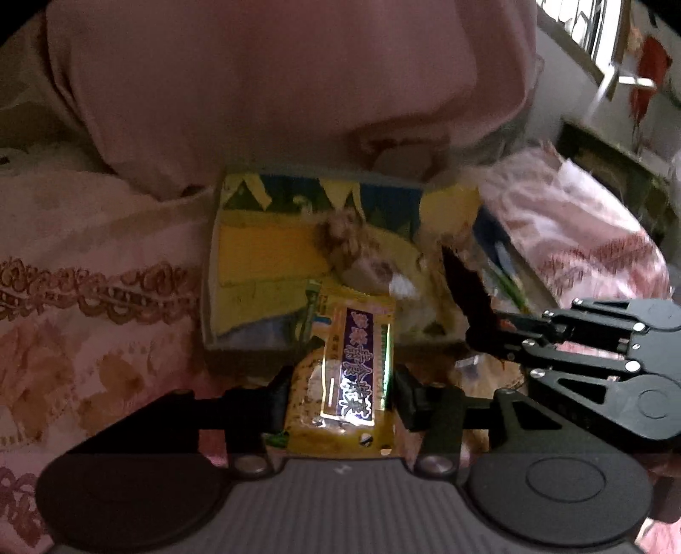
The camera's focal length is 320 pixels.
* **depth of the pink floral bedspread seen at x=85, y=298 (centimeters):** 18.2
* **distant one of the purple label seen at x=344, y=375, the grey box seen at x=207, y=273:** grey box
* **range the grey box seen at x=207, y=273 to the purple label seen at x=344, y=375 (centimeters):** 13.9
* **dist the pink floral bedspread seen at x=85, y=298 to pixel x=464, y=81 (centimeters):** 62.2
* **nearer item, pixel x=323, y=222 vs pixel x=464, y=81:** pixel x=323, y=222
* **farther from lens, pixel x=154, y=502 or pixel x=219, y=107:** pixel x=219, y=107
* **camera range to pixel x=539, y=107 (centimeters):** 70.9
